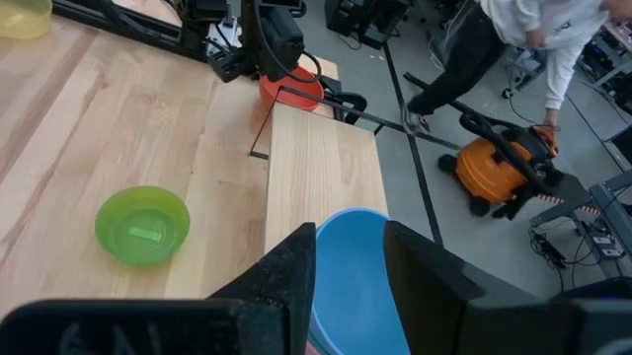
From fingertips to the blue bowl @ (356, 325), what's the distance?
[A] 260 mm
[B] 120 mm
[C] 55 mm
A
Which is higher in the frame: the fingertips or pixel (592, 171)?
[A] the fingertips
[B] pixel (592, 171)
B
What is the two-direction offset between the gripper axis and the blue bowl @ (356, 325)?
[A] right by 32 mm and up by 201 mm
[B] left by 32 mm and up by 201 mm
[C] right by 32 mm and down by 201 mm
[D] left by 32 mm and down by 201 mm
C
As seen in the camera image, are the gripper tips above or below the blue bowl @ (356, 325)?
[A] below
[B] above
B
